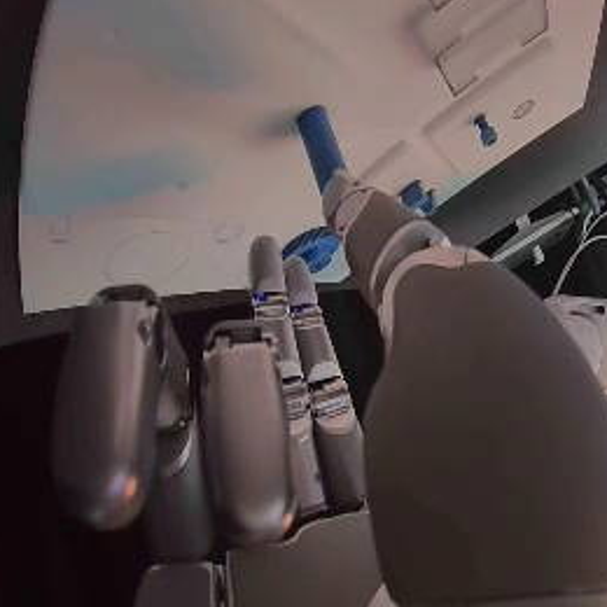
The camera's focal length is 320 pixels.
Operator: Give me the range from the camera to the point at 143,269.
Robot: 22.9 cm
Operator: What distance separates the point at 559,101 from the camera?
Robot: 21.1 cm
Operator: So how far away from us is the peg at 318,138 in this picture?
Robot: 14.7 cm
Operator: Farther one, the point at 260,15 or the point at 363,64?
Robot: The point at 363,64
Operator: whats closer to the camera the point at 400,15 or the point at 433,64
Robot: The point at 400,15
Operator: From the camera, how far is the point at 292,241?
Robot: 29.4 cm
